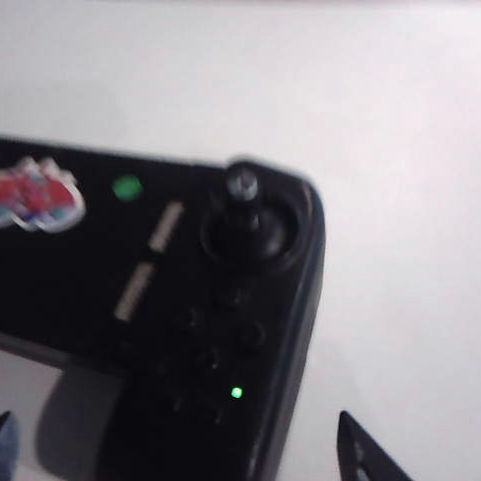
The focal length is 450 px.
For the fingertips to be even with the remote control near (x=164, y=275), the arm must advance 4.7 cm.
